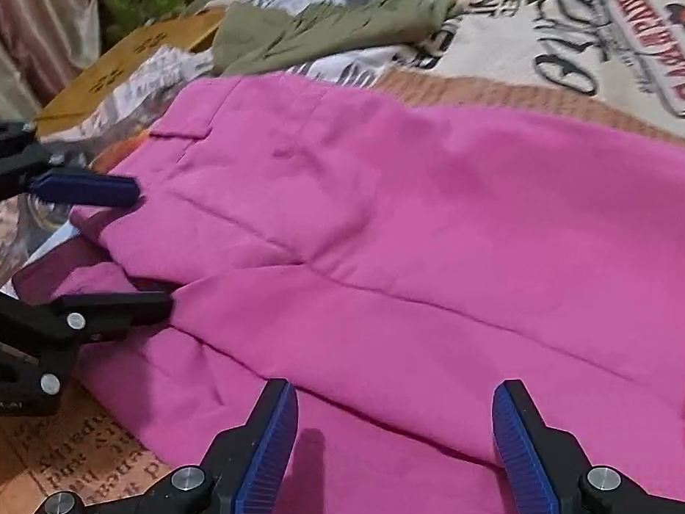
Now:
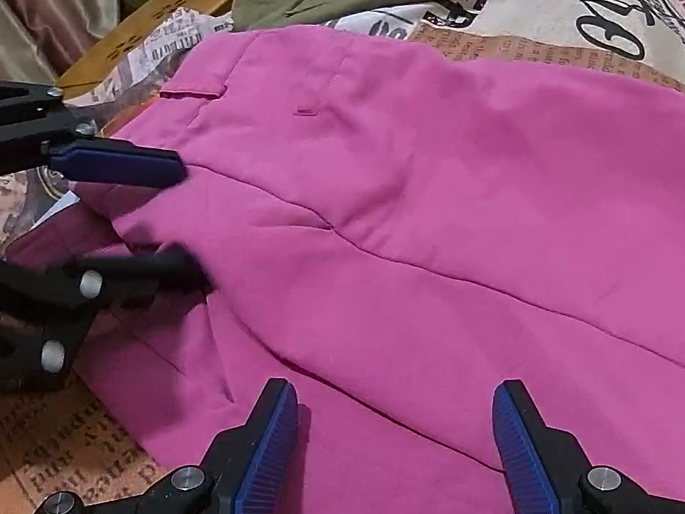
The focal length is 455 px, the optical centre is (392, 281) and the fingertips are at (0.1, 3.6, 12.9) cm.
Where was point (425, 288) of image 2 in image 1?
[387, 311]
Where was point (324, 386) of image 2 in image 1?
[307, 396]
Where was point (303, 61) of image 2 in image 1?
[280, 108]
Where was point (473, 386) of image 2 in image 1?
[433, 394]
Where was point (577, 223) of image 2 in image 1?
[520, 256]
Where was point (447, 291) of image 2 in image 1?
[406, 312]
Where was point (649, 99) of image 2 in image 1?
[591, 137]
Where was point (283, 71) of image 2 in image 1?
[262, 116]
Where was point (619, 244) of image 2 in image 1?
[557, 274]
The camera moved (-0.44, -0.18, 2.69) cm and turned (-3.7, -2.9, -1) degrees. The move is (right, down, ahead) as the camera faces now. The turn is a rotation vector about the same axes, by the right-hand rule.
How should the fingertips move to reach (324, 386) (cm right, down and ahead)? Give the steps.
Same point in image 1: (307, 396)
Lens distortion: small
With the camera's turn undone = (307, 396) rotated by (3.7, 2.9, 1) degrees = (330, 363)
Shift in y = 363 − 386 = -23 px
Pixels from centre = 363 − 281 = 82 px
Depth = (focal length × move down − pixels from centre × move ahead) / shift = (455 × (-0.18) − 82 × 2.69) / (-23) = (-81.9 − 220.58) / (-23) = -302.48 / (-23) = 13.2 cm
Right of the camera = (x − centre x) × depth / focal length = (324 − 392) × 13.2 / 455 = -2.0 cm
Down from the camera = (y − centre y) × depth / focal length = (386 − 281) × 13.2 / 455 = 3.0 cm
From the fingertips = (right, down, depth) − fingertips = (-2.0, 3.0, 13.2) − (0.1, 3.6, 12.9) = (-2.1, -0.6, 0.3) cm
Between the fingers? maybe
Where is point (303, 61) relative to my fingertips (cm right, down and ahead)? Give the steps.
Same point in image 1: (280, 108)
Lens distortion: too large to triangulate
Depth ≈ 21.4 cm
Right of the camera ≈ -4.6 cm
Down from the camera ≈ -11.5 cm
From the fingertips = (right, down, depth) − fingertips = (-4.6, -11.5, 21.4) − (0.1, 3.6, 12.9) = (-4.7, -15.1, 8.5) cm
Between the fingers? no
